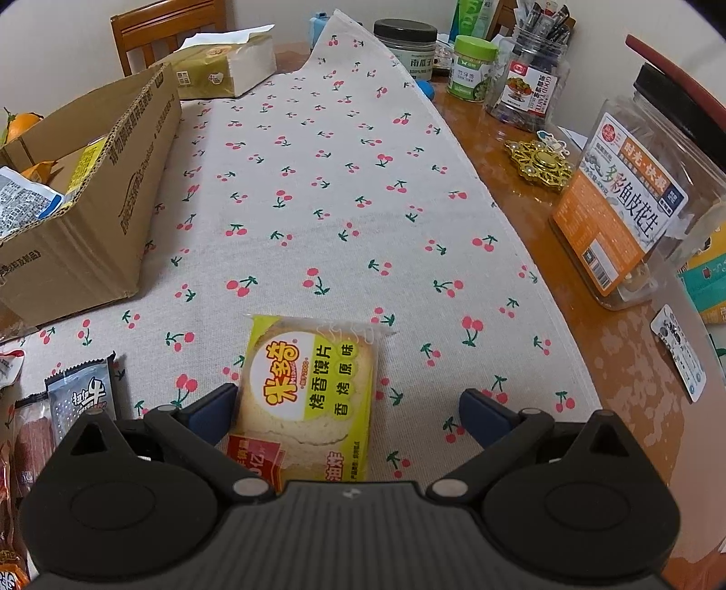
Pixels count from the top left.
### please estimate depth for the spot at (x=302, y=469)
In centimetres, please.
13.1 centimetres

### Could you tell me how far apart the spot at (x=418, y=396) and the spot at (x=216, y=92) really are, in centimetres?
37.2 centimetres

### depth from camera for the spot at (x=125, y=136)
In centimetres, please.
15.5 centimetres

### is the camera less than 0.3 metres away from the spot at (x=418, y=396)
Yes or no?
yes

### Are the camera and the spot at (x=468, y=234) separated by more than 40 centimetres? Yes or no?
no

